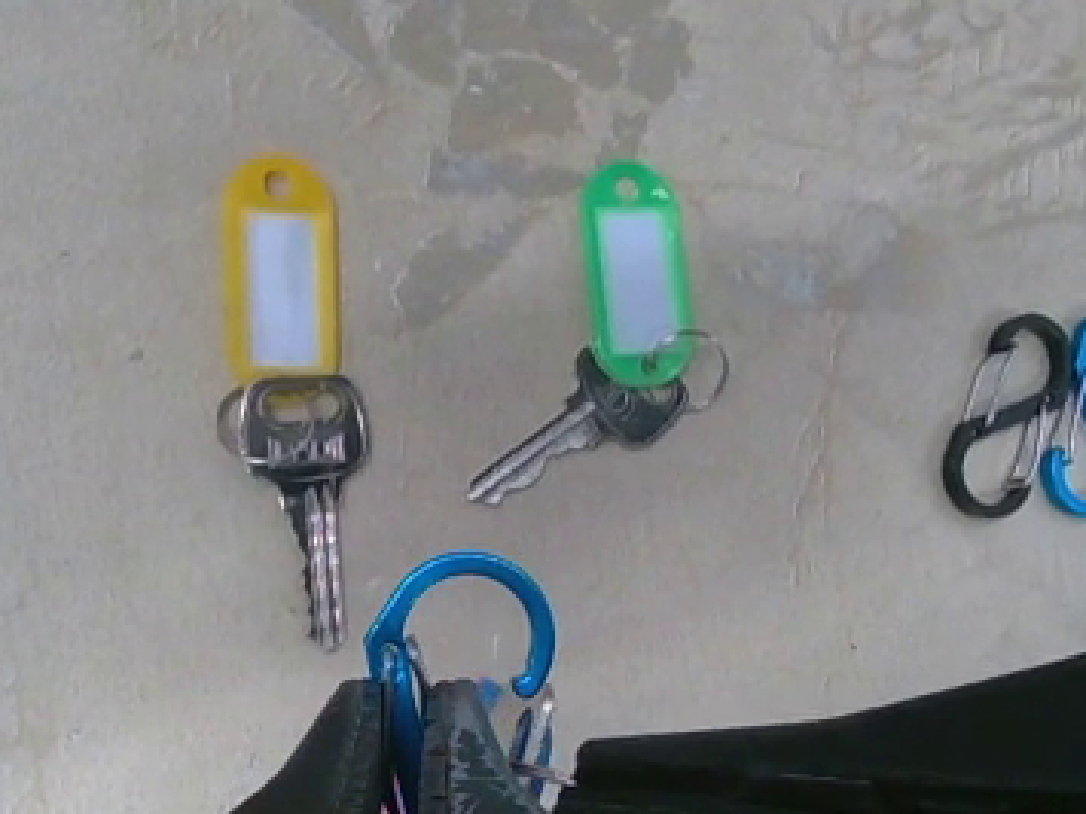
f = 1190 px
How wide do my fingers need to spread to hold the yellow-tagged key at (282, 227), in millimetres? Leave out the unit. 21
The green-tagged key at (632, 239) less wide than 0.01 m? No.
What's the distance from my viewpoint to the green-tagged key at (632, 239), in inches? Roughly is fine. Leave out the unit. 10
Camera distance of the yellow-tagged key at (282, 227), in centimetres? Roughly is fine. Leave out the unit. 23
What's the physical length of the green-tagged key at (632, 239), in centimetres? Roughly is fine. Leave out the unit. 5
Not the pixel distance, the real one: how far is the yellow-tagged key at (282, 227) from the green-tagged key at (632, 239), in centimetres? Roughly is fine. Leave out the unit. 7
